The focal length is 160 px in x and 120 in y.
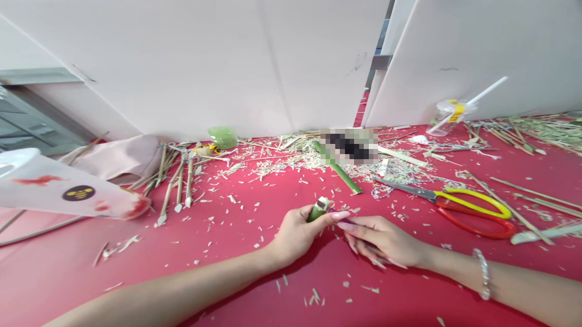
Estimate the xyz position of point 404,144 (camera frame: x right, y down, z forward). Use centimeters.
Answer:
(34.8, -7.5, 45.4)

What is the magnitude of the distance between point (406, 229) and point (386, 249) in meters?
0.103

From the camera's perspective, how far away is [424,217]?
0.269 m

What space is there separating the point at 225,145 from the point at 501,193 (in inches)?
27.31

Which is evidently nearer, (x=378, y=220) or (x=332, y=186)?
(x=378, y=220)

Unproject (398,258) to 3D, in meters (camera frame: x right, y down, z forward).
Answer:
(0.130, 0.151, 0.186)

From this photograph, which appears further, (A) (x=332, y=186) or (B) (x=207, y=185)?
(B) (x=207, y=185)

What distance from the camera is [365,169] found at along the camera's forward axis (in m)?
0.382

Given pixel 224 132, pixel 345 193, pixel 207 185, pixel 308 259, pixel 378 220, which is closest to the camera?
pixel 378 220

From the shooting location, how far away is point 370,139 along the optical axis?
490mm

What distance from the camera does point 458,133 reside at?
47.6cm

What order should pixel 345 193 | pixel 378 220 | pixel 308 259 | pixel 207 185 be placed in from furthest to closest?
pixel 207 185
pixel 345 193
pixel 308 259
pixel 378 220

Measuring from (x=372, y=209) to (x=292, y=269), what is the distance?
0.182m

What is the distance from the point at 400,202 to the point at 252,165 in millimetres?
359

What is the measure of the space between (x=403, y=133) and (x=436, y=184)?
11.24 inches

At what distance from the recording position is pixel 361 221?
0.728 feet

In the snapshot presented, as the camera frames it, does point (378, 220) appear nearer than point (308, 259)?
Yes

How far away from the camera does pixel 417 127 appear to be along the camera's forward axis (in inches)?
21.01

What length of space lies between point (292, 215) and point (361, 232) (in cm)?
9.8

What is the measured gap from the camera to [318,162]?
0.417 meters

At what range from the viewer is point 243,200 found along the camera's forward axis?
0.346 metres

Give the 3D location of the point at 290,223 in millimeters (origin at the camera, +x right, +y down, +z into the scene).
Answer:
(1, 110, 228)

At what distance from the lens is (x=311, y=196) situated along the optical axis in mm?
335
